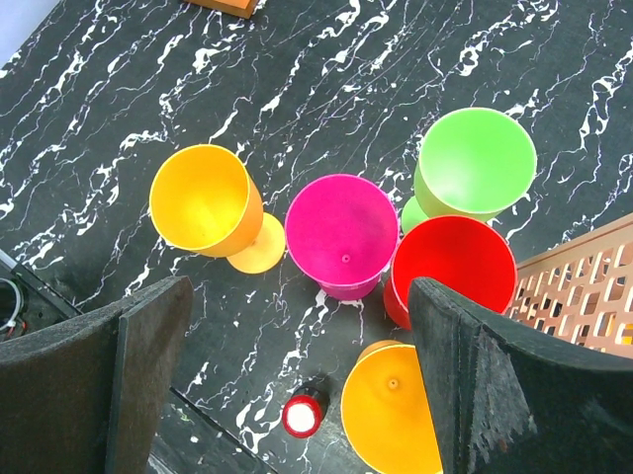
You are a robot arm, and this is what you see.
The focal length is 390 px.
Since the salmon-pink lattice basket at (575, 288) won't move, the small red-rimmed cap at (300, 405) must go to the right in the image to meet it.
The vertical direction in the picture that takes the salmon-pink lattice basket at (575, 288) to the small red-rimmed cap at (300, 405) is down.
